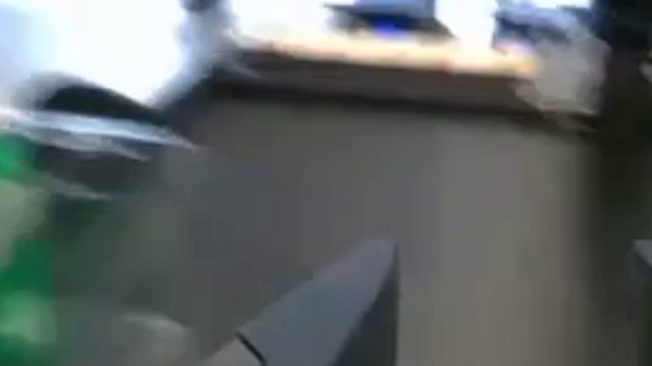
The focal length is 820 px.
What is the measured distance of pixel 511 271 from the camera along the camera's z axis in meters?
0.475

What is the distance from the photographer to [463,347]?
16.59 inches

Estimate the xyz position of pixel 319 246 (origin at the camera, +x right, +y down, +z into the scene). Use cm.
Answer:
(-0.2, 3.8, 51.4)

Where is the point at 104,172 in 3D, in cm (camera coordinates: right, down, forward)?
(-10.9, -0.6, 43.4)

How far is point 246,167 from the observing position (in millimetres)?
615

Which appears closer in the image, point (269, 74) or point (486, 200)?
point (486, 200)

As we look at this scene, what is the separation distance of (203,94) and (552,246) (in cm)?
36.2

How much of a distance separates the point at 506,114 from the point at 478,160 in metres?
0.092

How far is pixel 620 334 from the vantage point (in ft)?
1.373

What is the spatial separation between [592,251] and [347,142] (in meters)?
0.224

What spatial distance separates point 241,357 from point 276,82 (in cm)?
67.0

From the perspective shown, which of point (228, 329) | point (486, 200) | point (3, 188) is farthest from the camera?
point (486, 200)

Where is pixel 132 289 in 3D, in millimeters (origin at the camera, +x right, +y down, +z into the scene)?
(-104, 58, 474)

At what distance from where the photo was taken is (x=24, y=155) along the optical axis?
392 mm

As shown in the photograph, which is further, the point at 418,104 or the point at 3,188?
the point at 418,104

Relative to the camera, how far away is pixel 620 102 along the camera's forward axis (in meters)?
0.637

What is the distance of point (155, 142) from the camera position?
0.412 m

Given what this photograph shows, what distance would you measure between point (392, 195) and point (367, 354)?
1.588 feet

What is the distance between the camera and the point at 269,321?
0.080 m

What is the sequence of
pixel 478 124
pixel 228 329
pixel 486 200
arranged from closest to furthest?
pixel 228 329
pixel 486 200
pixel 478 124

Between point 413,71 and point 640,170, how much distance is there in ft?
0.775

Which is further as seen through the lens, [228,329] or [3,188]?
[228,329]

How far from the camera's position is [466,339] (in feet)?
1.395
